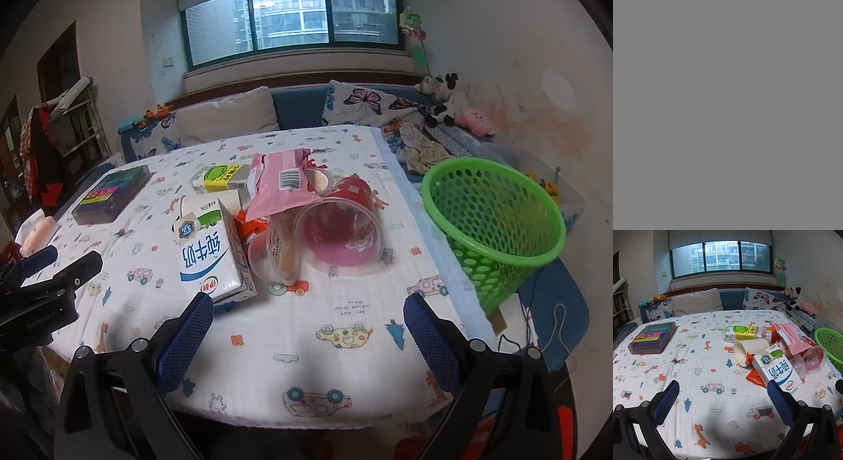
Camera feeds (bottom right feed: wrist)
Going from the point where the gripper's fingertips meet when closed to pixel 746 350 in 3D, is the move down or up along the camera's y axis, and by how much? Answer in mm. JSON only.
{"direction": "up", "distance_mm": 28}

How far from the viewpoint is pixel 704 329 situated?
47.4cm

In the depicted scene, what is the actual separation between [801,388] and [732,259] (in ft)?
7.576

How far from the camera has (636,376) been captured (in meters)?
0.244

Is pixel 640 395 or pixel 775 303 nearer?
pixel 640 395

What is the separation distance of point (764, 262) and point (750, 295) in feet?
4.296

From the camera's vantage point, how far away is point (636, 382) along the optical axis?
22.6 cm

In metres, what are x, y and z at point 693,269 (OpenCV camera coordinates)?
(-0.651, -1.497, 1.701)

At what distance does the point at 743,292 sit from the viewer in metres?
1.265

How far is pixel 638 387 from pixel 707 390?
211 millimetres

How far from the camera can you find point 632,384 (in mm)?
217

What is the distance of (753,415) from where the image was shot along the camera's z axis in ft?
0.577

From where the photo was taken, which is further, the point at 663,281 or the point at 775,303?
the point at 663,281

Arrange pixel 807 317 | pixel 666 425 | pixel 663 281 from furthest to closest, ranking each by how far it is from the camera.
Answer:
pixel 663 281
pixel 807 317
pixel 666 425

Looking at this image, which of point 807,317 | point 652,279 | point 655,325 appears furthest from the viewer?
point 652,279

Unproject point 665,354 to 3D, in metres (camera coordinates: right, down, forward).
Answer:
(-0.219, 0.031, 0.341)

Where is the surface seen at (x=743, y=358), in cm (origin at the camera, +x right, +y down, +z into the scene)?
(4.4, 3.7, 30.3)

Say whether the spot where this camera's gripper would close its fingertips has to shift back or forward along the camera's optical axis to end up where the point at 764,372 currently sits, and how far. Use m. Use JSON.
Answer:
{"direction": "forward", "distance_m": 0.069}

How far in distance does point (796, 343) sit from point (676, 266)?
240.2 centimetres

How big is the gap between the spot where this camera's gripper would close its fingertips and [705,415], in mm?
114

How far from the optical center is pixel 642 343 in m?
0.333

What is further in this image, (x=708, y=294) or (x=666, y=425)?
(x=708, y=294)

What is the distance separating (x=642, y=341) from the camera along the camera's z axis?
1.124ft

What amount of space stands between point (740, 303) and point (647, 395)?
4.419 feet

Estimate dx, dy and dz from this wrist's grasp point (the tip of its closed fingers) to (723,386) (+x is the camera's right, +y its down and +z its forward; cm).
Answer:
(-0.2, 5.4, 10.9)

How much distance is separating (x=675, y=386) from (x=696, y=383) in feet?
0.517

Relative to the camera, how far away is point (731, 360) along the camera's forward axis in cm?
30.6
